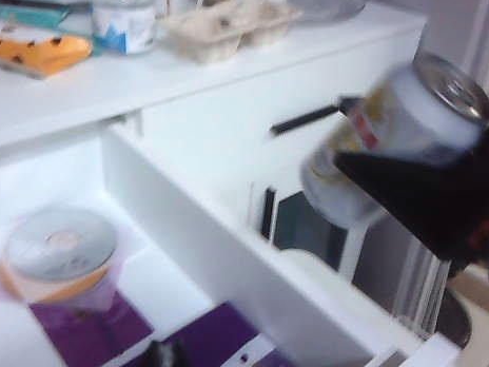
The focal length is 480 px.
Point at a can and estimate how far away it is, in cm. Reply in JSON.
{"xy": [427, 114], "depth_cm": 26.1}
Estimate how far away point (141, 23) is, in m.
0.62
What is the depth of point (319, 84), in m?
0.77
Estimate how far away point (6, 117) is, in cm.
49.6
